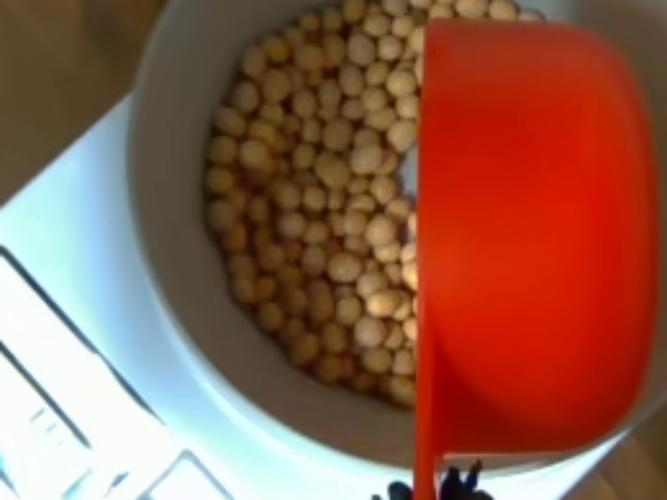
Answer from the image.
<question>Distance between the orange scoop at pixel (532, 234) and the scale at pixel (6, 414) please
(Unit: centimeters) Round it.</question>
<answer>Roughly 17 centimetres</answer>
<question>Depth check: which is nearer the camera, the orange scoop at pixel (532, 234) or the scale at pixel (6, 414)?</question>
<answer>The orange scoop</answer>
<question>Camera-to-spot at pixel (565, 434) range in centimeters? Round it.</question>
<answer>Roughly 10 centimetres</answer>
